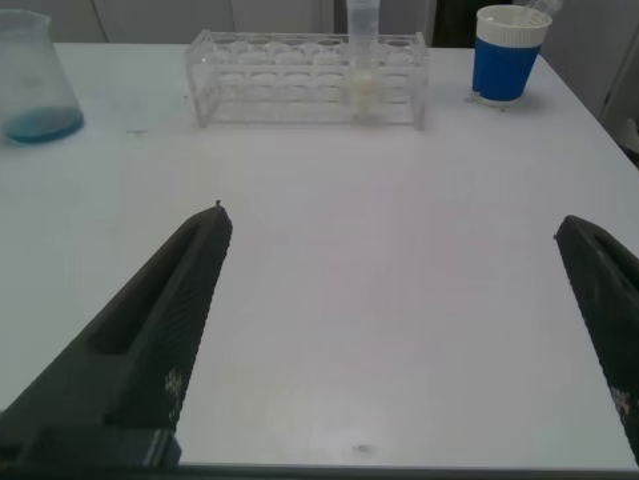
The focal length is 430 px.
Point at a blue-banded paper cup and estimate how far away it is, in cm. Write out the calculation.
Location: (510, 42)
Opposite edges: (475, 43), (532, 66)
Span in pixels = sqrt((532 - 475)^2 + (66 - 43)^2) = 61 px
Actual span ≈ 6.6 cm
Distance from the camera = focal length * actual span / span in pixels = 430 * 6.6 / 61 = 46.5 cm
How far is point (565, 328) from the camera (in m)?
0.270
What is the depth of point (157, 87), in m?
0.524
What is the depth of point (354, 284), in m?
0.295
